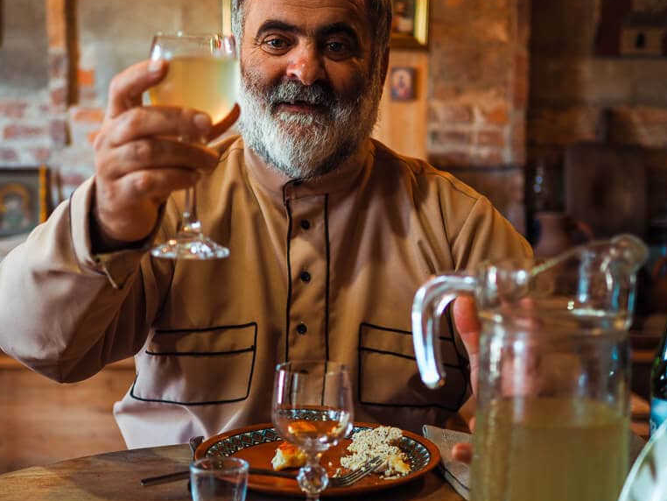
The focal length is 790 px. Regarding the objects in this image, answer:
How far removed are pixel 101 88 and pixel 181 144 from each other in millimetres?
3196

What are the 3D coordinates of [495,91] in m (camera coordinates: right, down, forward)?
(0.75, -0.74, 3.68)

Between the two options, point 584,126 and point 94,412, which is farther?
point 584,126

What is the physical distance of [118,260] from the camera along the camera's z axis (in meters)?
0.98

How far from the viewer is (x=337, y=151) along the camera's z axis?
146 centimetres

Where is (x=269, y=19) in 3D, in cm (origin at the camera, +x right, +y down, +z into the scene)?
(-12, -41, 141)

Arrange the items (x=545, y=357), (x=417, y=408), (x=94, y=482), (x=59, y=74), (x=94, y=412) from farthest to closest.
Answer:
(x=59, y=74) → (x=94, y=412) → (x=417, y=408) → (x=94, y=482) → (x=545, y=357)

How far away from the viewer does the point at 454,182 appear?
1.56m

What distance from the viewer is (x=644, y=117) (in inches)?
154

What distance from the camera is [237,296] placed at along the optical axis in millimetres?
1384

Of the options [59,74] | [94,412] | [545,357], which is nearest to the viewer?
[545,357]

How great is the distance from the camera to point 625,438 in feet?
2.13

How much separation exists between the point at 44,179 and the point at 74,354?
9.24 ft

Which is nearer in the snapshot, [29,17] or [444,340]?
[444,340]

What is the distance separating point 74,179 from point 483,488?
3524mm

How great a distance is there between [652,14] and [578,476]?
147 inches

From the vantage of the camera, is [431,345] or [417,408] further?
[417,408]

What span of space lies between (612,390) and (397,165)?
968 millimetres

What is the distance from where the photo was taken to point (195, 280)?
137 centimetres

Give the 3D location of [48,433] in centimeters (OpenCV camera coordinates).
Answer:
(-96, 62, 266)

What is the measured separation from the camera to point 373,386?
137cm

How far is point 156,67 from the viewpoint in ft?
2.74

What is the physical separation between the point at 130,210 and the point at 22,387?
6.44ft
